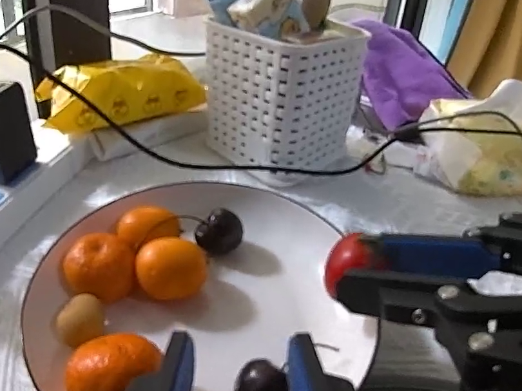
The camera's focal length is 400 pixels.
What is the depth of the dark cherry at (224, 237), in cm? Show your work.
Physical size: about 2.5 cm
Edge pixels: (205, 218), (235, 248)
Size in pixels = sqrt((235 - 205)^2 + (248 - 218)^2) = 42 px
Distance from the camera = focal length * physical size / size in pixels = 400 * 2.5 / 42 = 23.8 cm
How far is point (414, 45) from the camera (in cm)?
44.5
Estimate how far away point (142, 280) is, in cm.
19.4
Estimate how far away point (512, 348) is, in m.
0.082
